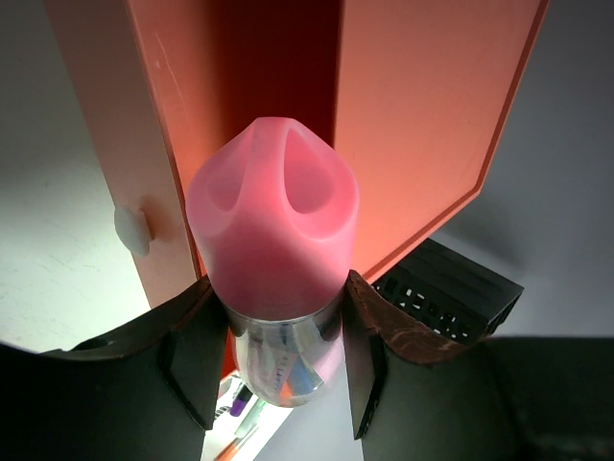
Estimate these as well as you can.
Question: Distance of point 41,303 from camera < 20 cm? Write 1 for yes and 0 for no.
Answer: 0

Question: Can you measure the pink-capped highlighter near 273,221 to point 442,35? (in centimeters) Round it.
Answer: ~14 cm

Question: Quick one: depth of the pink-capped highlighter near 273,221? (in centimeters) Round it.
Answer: ~9 cm

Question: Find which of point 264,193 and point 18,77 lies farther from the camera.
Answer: point 18,77

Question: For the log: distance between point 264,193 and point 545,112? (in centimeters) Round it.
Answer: ~40 cm

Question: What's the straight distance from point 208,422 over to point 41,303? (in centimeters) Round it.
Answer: ~30 cm

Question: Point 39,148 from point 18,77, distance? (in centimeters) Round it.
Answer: ~5 cm

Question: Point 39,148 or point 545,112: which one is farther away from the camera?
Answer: point 545,112

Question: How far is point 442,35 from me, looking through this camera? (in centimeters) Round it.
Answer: ~17 cm

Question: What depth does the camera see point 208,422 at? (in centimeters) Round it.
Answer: ~11 cm

